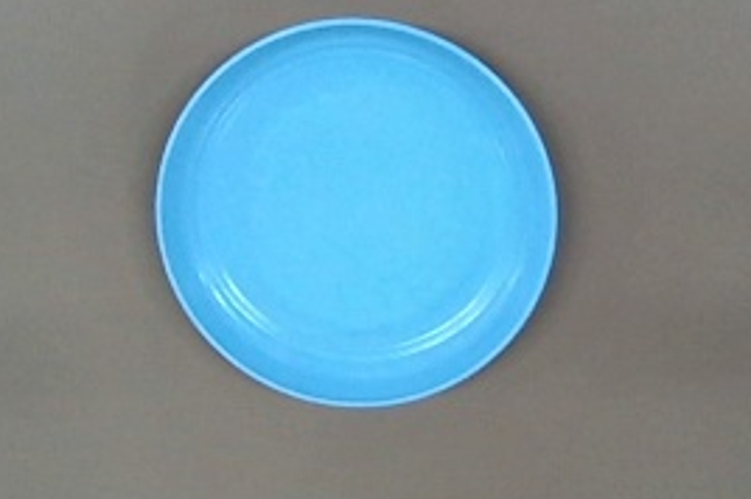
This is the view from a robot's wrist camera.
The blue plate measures 20.2 centimeters across.
